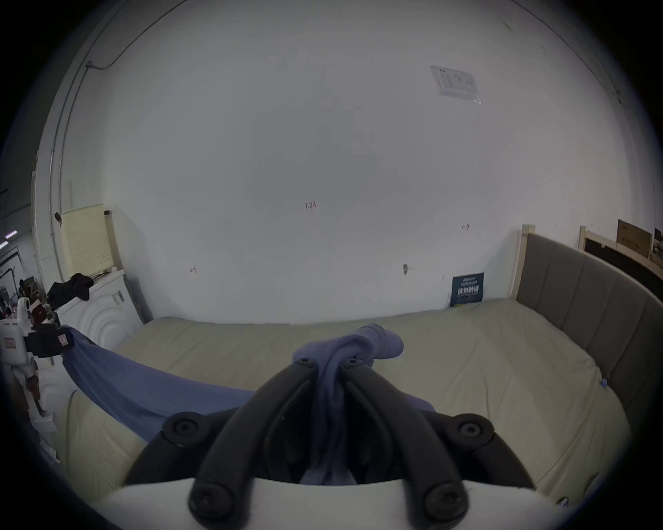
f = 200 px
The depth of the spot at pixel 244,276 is 80.2 centimetres.
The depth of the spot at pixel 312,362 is 9.1 centimetres.
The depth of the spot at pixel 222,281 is 82.0 centimetres.
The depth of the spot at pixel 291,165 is 64.9 centimetres.
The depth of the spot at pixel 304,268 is 77.1 centimetres.
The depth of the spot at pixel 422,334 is 61.2 centimetres.
